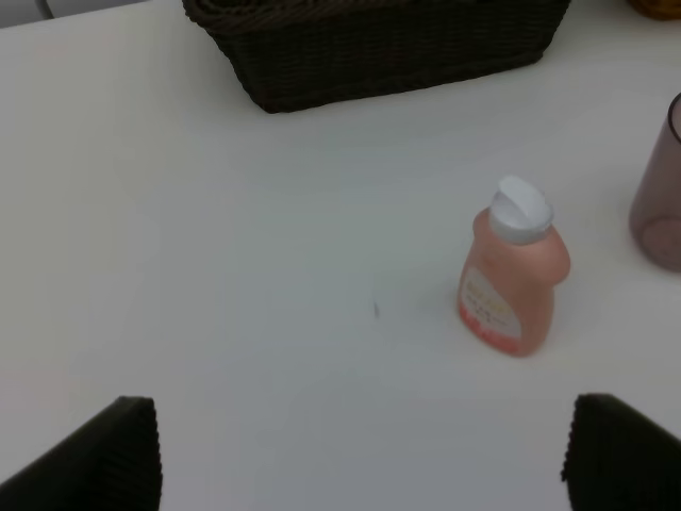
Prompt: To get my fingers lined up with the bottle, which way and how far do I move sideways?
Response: Right 0.078 m.

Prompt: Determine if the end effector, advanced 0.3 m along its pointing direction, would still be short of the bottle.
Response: No.

